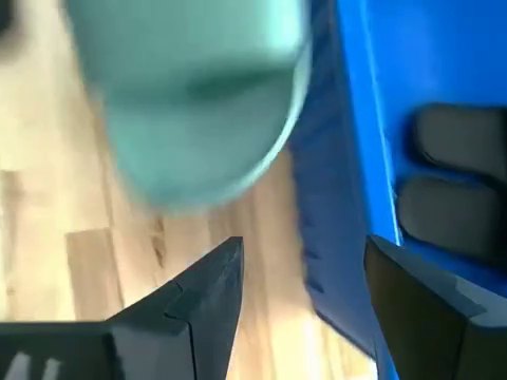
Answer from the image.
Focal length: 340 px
1. Need to know: does aligning with the black slide at column 505, row 144 require a leftward move of the jaws?
Nope
2. If the gripper moves 14 centimeters in the direction it points, is it still short of the black slide at column 505, row 144, or not?
Yep
